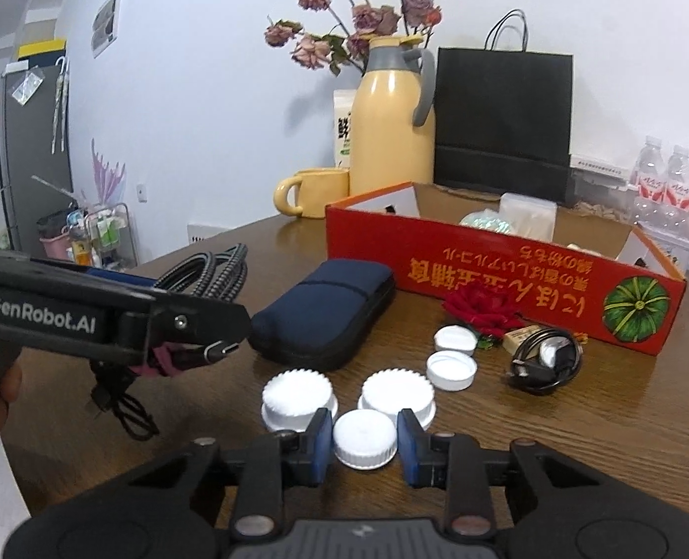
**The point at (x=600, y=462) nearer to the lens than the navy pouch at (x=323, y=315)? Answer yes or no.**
Yes.

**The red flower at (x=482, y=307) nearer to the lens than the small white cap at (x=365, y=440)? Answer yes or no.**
No.

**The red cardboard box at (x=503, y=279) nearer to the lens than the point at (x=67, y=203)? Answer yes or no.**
Yes.

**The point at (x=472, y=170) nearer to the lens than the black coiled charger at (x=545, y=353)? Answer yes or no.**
No.

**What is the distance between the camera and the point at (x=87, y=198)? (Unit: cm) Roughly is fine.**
Around 189 cm.

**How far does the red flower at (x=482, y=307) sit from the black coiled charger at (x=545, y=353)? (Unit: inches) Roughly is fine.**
Around 2 in.

